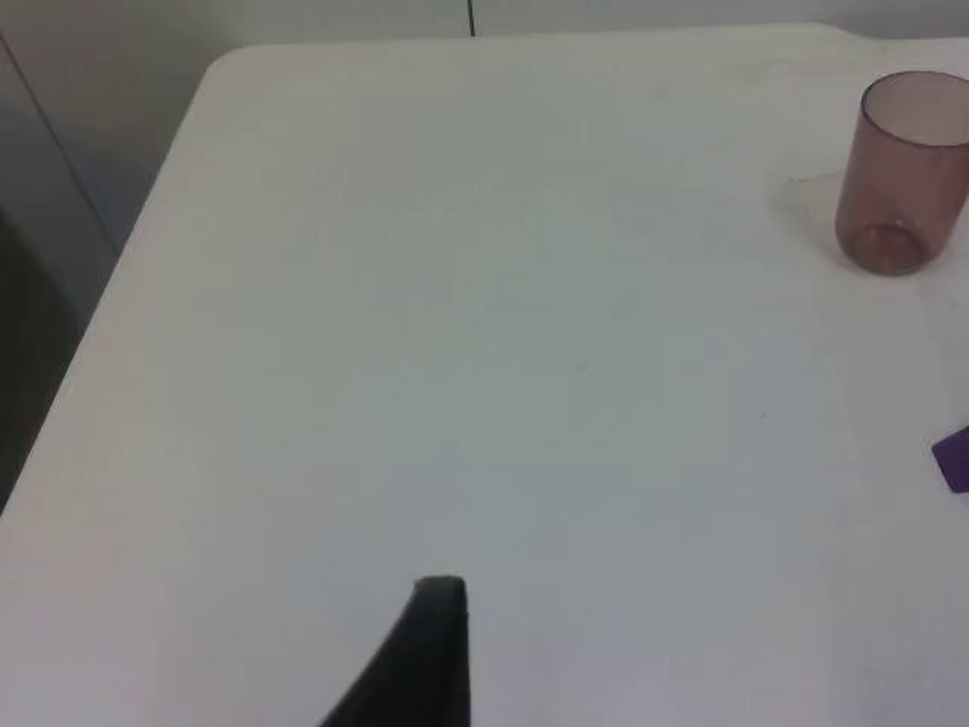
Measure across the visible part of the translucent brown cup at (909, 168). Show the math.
Physical size ≈ 11.3 cm
Opposite edges: (886, 275), (931, 72)
Apparent size = sqrt((931 - 886)^2 + (275 - 72)^2) = 208 px
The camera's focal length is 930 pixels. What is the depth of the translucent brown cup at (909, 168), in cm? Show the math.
Depth = focal length * physical size / apparent size = 930 * 11.3 / 208 = 50.5 cm
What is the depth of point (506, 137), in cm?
67.3
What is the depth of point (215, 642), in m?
0.425
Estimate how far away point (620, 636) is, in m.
0.414
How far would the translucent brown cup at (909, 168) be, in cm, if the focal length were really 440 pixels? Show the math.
Depth = focal length * physical size / apparent size = 440 * 11.3 / 208 = 23.9 cm
